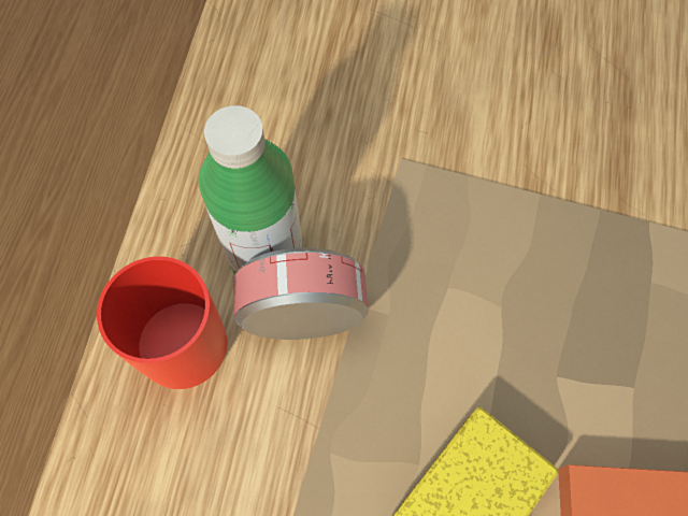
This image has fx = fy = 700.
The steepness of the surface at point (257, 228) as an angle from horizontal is 90 deg.
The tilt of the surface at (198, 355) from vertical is 1 deg.
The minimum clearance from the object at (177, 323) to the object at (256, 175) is 1.1in.
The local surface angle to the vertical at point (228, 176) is 24 deg.
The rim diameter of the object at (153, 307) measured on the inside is 2.4in.
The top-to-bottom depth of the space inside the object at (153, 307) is 3.0in.
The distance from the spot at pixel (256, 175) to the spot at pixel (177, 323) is 6.1in.
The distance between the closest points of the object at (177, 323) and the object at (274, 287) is 0.4in.
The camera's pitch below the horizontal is 68 deg.
